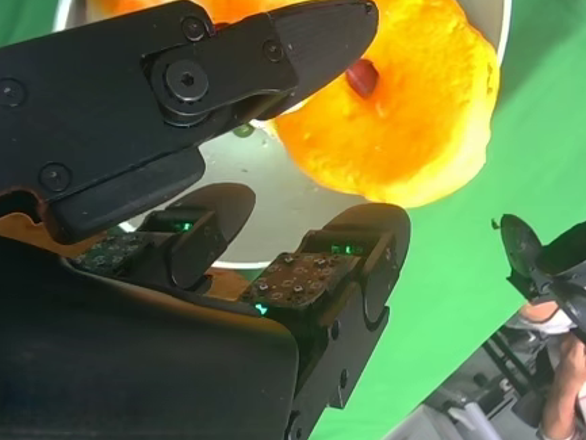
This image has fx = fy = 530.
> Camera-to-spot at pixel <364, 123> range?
approximately 0.245 m
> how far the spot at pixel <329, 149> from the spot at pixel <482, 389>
approximately 2.573 m
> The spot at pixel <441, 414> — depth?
approximately 2.414 m
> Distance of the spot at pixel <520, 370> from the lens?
approximately 1.206 m
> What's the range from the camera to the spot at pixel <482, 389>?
approximately 2.505 m
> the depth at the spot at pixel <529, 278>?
approximately 0.300 m
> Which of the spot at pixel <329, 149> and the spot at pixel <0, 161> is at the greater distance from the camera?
the spot at pixel <329, 149>
